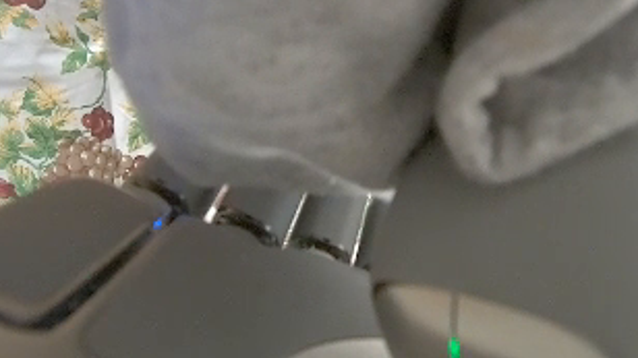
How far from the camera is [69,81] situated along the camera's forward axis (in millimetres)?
666

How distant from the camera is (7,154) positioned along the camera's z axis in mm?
651

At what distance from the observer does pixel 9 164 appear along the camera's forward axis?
652mm

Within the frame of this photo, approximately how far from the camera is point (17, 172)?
655 mm
